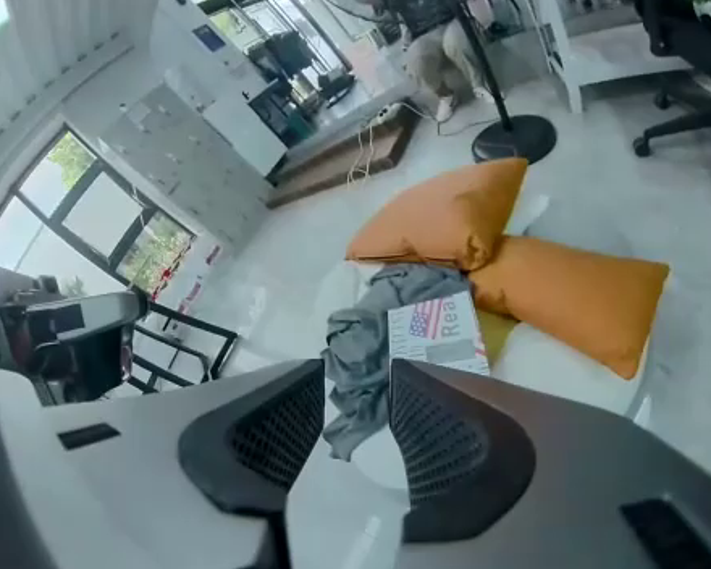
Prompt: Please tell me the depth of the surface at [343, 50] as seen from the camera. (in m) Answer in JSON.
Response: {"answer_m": 4.03}

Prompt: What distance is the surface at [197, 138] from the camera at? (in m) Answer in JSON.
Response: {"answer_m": 2.00}

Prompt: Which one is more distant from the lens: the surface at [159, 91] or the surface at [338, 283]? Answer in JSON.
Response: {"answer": "surface at [159, 91]"}

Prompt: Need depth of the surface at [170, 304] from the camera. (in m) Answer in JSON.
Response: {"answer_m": 2.13}

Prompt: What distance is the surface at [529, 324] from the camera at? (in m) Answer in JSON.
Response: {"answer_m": 0.38}

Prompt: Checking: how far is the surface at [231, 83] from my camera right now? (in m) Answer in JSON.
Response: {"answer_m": 2.42}

